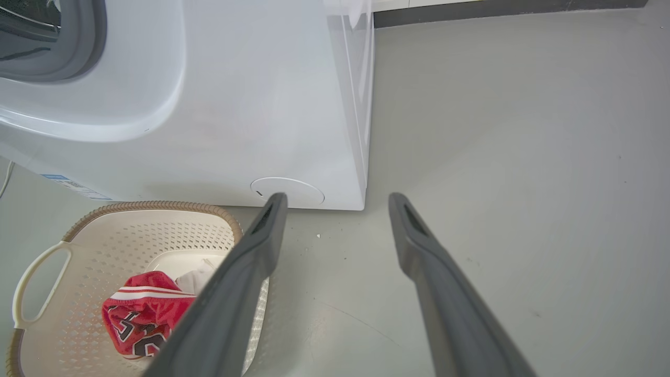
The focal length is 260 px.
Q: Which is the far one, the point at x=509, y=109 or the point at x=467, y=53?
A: the point at x=467, y=53
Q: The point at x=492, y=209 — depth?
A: approximately 16.6 inches
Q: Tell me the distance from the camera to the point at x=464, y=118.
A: approximately 20.6 inches
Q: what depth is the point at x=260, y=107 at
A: approximately 9.5 inches
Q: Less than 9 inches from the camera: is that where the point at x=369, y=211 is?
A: nope
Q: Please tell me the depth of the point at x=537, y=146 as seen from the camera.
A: approximately 18.1 inches
